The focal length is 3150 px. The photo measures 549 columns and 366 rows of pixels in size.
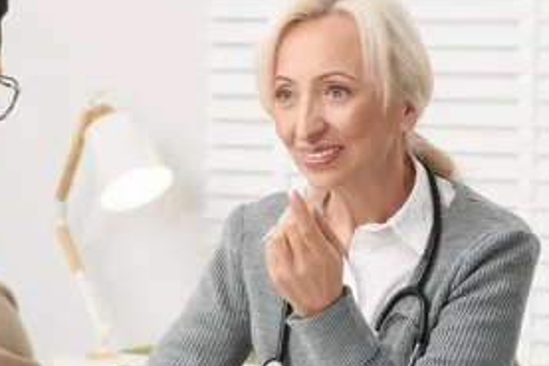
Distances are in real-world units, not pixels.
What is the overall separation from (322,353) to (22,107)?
3.63m

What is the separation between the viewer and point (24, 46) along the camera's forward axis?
24.5ft

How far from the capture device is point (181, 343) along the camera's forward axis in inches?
185

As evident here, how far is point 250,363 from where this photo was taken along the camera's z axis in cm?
664

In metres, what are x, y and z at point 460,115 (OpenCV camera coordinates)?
(0.40, -0.14, 6.78)

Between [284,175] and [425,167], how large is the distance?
2.42 m

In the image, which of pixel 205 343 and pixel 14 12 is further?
pixel 14 12

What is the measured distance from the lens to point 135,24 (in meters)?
7.29

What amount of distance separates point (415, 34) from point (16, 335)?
173 cm

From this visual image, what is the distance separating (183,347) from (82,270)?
7.89 ft

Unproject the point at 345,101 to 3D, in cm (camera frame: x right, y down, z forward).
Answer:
(10, -12, 452)

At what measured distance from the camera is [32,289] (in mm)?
7524

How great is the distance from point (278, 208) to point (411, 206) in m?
0.31

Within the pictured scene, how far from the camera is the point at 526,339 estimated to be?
670 centimetres

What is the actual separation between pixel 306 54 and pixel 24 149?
3015 millimetres

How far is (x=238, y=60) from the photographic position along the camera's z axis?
711cm

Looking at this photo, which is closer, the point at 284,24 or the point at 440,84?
the point at 284,24

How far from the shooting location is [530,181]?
6648 millimetres

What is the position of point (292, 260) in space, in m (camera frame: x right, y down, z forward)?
(0.02, 0.10, 3.97)

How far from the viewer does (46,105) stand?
747 centimetres
